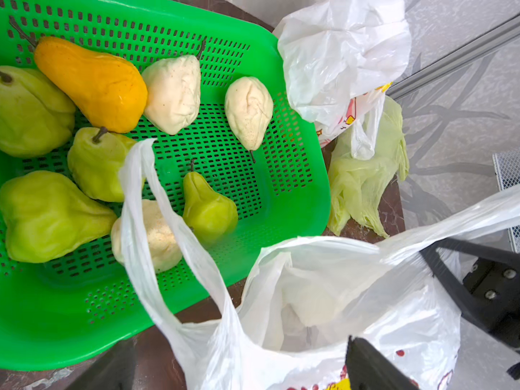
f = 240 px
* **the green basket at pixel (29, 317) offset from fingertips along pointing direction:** 6.0 cm.
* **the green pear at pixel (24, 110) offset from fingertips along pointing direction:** 13.4 cm.
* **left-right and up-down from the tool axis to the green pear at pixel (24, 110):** Left 16.3 cm, then up 7.1 cm.
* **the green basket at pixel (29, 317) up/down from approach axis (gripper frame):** Down 5.1 cm.
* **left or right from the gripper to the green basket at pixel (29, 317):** Left.
